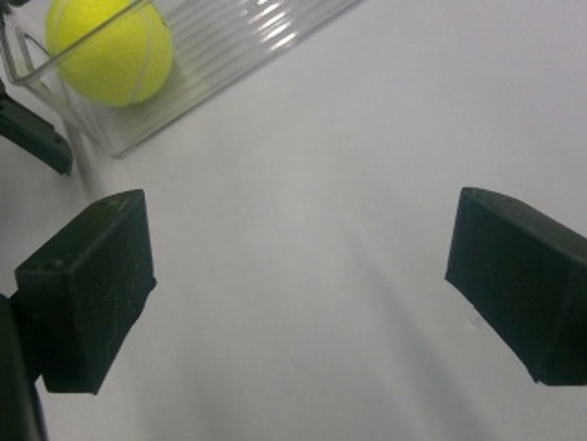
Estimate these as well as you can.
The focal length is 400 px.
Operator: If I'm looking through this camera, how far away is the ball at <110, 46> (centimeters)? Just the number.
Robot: 19.7
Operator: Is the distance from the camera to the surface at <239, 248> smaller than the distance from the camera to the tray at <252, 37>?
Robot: yes
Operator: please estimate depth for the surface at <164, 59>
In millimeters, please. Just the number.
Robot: 227
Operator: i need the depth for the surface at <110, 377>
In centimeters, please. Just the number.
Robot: 18.8
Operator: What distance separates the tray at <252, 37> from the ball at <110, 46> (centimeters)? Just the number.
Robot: 8.9
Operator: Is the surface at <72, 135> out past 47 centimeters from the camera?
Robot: no
